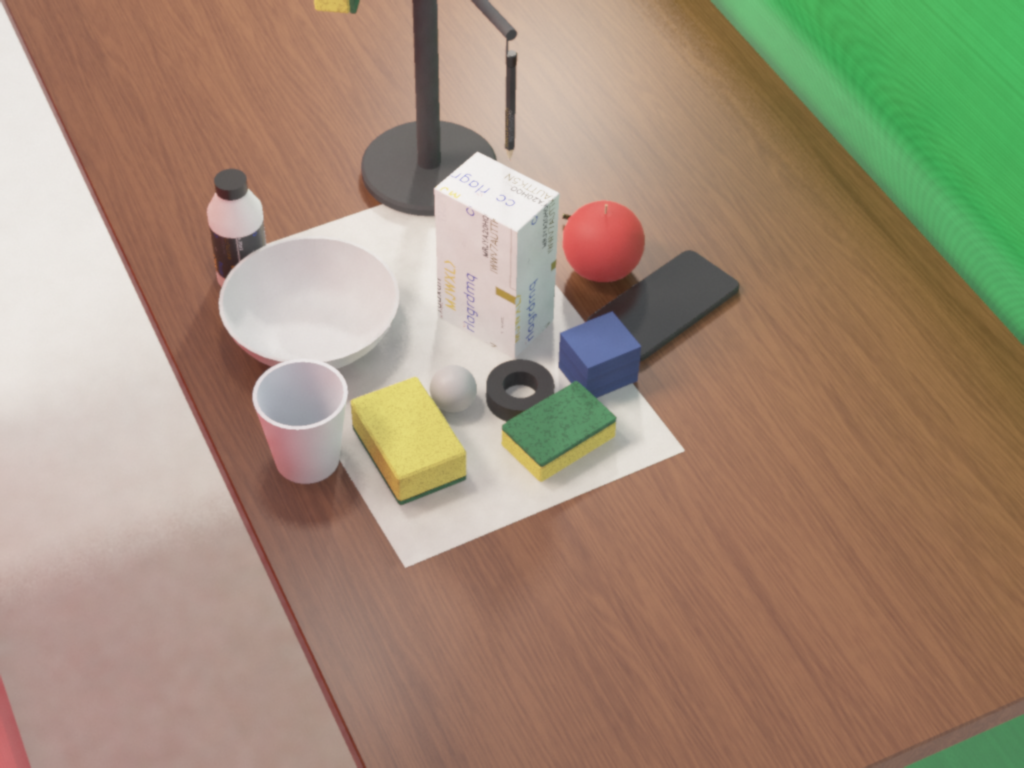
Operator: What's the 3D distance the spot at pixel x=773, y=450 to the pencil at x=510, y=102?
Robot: 0.39 meters
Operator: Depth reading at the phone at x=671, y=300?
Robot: 1.69 meters
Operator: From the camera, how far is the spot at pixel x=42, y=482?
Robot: 2.73 meters
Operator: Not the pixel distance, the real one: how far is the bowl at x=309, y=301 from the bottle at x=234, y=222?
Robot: 0.11 meters
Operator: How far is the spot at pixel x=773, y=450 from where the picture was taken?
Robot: 1.58 meters
